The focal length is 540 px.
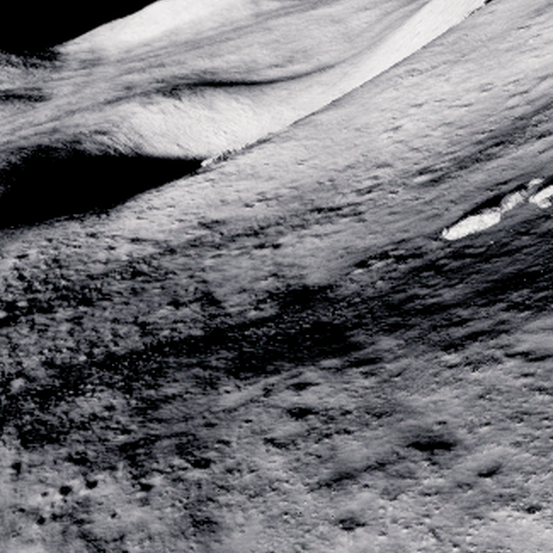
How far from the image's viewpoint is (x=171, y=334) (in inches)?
926

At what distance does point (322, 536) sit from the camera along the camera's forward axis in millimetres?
8096

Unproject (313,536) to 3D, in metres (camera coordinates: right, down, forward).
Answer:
(0.60, 4.21, 8.20)

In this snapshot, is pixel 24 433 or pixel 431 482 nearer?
pixel 431 482

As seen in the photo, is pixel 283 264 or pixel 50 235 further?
pixel 50 235

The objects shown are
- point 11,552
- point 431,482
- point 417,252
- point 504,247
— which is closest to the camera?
point 431,482

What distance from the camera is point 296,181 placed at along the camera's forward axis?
40.7 m

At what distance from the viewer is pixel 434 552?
6.62 metres

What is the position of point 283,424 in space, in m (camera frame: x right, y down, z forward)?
(0.18, 3.40, 12.10)

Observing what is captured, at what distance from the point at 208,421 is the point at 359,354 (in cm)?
444

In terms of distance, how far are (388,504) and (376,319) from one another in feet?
25.0

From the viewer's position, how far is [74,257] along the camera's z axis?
4293cm

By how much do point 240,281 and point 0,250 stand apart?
32.9 meters

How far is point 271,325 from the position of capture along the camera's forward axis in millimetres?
19157

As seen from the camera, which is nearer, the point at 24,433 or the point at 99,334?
the point at 24,433

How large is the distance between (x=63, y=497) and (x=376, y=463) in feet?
30.6

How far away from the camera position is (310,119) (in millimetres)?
51290

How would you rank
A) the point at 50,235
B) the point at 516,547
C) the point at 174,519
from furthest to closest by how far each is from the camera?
the point at 50,235
the point at 174,519
the point at 516,547

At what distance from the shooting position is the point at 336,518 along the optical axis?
8299 mm

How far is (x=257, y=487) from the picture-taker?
10341 millimetres

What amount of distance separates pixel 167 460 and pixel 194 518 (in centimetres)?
300

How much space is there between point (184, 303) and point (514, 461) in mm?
21282

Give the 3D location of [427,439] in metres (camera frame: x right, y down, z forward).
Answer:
(2.63, 2.82, 8.84)
